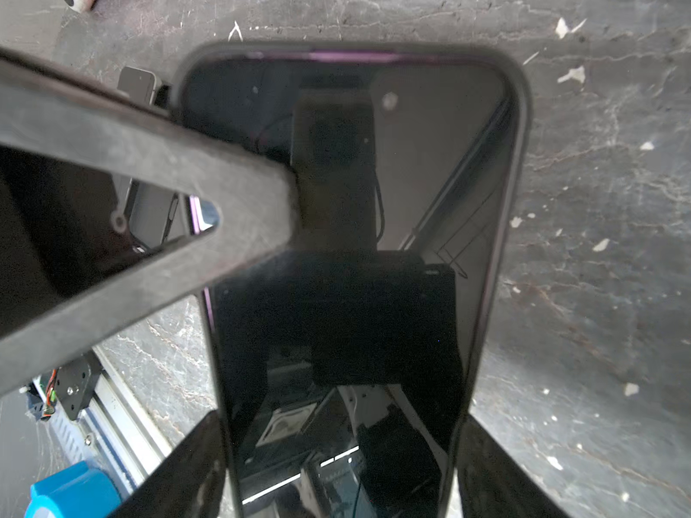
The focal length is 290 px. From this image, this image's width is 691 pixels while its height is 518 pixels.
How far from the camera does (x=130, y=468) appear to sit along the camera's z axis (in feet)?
0.92

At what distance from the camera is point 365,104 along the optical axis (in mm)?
65

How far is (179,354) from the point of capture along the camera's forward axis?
25.9cm

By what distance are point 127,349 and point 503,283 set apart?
34.4 centimetres

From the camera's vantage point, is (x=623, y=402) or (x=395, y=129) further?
(x=623, y=402)

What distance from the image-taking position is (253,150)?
6.3 cm

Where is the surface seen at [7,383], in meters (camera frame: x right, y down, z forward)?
(-0.075, 0.026, 0.063)

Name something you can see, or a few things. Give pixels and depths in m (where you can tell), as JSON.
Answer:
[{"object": "dark phone case", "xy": [521, 135]}, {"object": "black phone", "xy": [413, 178], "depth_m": 0.070}]

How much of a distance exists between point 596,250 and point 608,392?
0.06 metres

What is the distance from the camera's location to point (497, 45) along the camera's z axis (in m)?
0.16

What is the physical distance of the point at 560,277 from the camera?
0.14 metres

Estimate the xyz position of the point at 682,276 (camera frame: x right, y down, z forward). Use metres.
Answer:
(0.146, 0.007, 0.127)

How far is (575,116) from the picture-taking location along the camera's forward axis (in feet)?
0.48

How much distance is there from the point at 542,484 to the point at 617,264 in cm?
10.6

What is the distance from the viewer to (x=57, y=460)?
33.6 cm

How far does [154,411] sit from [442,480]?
28.4cm

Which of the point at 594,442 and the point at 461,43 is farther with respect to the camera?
the point at 461,43

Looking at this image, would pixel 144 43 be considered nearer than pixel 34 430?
Yes
